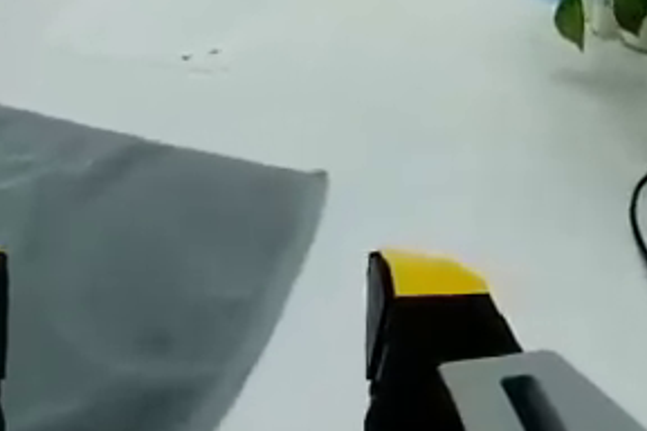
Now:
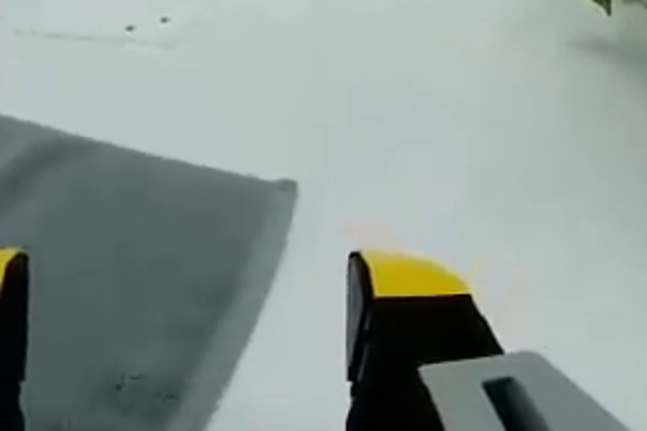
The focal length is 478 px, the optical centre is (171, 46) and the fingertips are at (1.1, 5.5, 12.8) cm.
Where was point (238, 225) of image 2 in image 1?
[276, 210]
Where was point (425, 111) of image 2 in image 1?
[428, 125]
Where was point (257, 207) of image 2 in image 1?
[293, 194]
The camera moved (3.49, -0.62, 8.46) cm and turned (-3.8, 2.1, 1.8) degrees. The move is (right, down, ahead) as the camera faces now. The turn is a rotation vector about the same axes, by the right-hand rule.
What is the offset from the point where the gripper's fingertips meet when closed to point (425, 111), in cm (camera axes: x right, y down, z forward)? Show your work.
Same point in image 1: (428, 125)
Lens distortion: too large to triangulate
Estimated depth ≈ 26.9 cm
Right of the camera ≈ 16.0 cm
Down from the camera ≈ 4.1 cm
From the fingertips = (right, down, depth) − fingertips = (16.0, 4.1, 26.9) − (1.1, 5.5, 12.8) = (14.9, -1.4, 14.1) cm
Would closing now pinch that exact spot? no
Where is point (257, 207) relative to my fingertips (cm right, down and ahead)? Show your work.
Same point in image 1: (293, 194)
Lens distortion: small
With the camera's turn undone = (293, 194) rotated by (3.8, -2.1, -1.8) degrees = (276, 155)
Shift in y = 155 − 207 = -52 px
Pixels from centre = 155 − 46 = 109 px
Depth = (focal length × move down − pixels from centre × move ahead) / shift = (478 × (-0.62) − 109 × 8.46) / (-52) = (-296.36 − 922.14) / (-52) = -1218.5 / (-52) = 23.4 cm
Right of the camera ≈ 4.4 cm
Down from the camera ≈ 8.4 cm
From the fingertips = (right, down, depth) − fingertips = (4.4, 8.4, 23.4) − (1.1, 5.5, 12.8) = (3.3, 2.9, 10.6) cm
Would closing now pinch that exact spot? no
